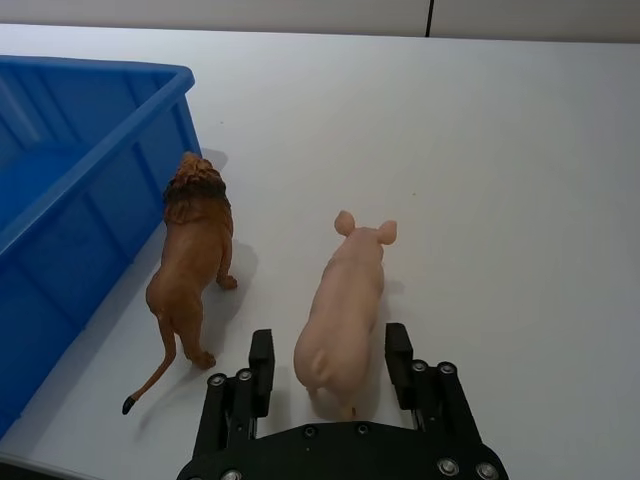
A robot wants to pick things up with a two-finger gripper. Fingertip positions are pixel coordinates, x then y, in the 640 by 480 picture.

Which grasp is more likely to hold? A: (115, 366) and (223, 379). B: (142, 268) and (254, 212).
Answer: B

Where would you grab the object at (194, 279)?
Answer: [[151, 221], [226, 304]]

